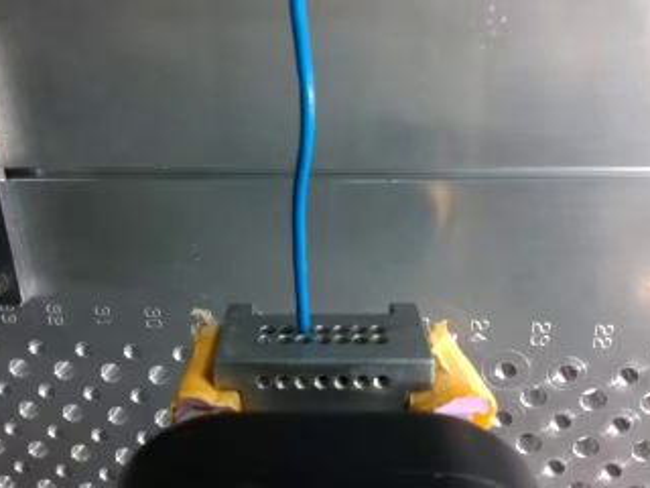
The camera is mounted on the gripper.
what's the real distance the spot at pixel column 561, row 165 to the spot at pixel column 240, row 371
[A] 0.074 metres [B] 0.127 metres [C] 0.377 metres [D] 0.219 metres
B
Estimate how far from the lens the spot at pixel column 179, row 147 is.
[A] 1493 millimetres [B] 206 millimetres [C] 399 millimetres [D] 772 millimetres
B
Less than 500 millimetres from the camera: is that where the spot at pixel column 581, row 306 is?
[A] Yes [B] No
A
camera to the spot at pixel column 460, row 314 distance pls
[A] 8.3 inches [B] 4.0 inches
A
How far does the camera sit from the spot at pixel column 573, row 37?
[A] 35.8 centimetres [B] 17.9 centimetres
B
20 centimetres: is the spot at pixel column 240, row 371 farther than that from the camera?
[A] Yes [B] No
B
